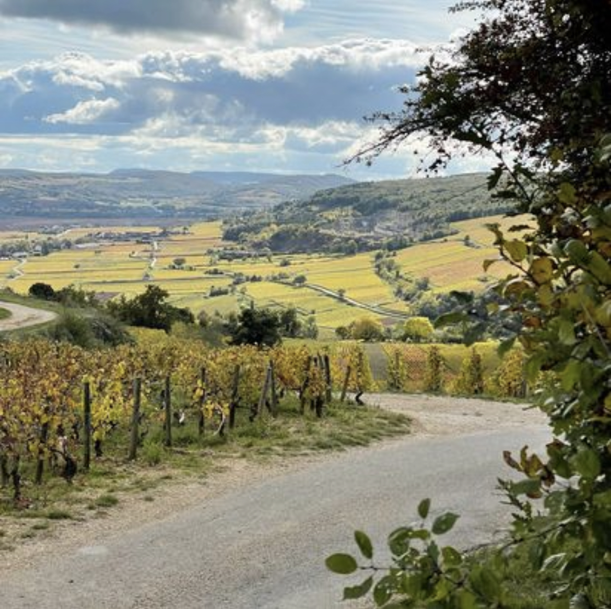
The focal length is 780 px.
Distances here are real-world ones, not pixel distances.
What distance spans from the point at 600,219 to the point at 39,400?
581 inches

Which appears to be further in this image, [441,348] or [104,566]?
[441,348]

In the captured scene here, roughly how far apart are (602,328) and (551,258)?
0.95 feet

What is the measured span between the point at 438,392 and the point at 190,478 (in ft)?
77.2

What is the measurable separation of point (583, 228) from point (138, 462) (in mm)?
15621

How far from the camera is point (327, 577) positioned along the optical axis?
34.0 feet

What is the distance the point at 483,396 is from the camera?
33688 millimetres

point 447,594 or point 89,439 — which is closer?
point 447,594

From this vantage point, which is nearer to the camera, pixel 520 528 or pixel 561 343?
pixel 561 343

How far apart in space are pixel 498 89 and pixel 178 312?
2252 inches

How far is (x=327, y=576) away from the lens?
10.4 metres

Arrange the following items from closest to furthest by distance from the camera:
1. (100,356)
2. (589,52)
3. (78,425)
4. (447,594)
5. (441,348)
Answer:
1. (447,594)
2. (589,52)
3. (78,425)
4. (100,356)
5. (441,348)

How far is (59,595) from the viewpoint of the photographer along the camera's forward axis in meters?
9.63

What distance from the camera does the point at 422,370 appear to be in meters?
50.3

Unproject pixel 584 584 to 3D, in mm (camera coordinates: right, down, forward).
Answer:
(678, 681, 1905)

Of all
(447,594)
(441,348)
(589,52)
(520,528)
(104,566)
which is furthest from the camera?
(441,348)

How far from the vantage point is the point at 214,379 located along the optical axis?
2211 cm

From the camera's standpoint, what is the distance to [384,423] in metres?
23.2

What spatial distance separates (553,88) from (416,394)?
29.5 meters

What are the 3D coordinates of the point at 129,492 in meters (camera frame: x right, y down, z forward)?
(-3.25, 3.47, 14.48)

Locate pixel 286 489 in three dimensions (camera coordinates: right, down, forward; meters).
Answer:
(-0.36, 3.58, 15.16)

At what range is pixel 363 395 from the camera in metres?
34.0

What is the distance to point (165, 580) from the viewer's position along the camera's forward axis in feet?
33.5
